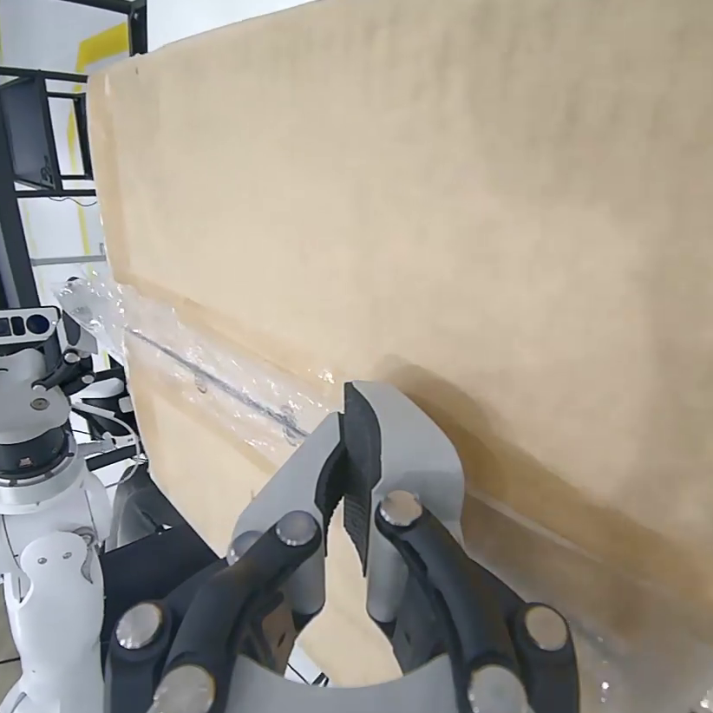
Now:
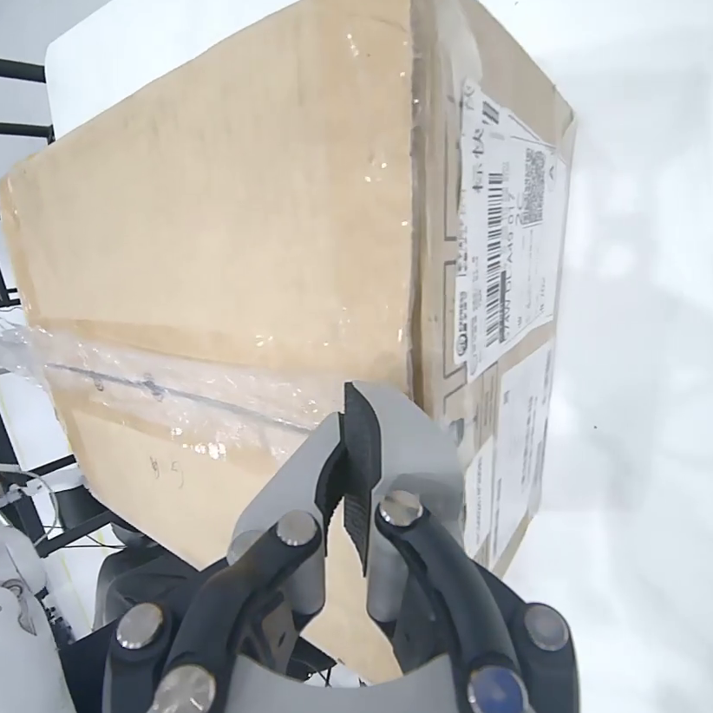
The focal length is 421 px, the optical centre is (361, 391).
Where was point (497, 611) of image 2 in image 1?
on the gripper
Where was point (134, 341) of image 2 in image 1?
[276, 374]
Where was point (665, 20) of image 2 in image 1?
out of view
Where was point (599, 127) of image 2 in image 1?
out of view
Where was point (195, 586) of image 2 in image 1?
on the gripper
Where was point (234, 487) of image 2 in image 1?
hidden
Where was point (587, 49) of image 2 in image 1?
out of view
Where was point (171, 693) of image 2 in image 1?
on the gripper
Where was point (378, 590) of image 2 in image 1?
on the gripper
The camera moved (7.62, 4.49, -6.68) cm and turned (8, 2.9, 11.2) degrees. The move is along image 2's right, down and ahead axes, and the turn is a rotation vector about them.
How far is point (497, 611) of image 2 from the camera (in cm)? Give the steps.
In image 1: it moves with the camera, so can't triangulate
Depth ≈ 6.7 cm
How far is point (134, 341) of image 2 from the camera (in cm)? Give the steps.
In image 1: (276, 374)
Lens distortion: small
With the camera's turn undone = (276, 374) rotated by (-8, -2.9, -11.2) degrees = (257, 452)
Parallax in x = 257 − 134 = 123 px
Pixels from centre = 257 − 361 = -104 px
Depth = (focal length × move right − pixels from centre × move ahead) / parallax = (421 × 7.62 − (-104) × (-6.68)) / 123 = (3208.02 − 694.72) / 123 = 2513.3 / 123 = 20.4 cm
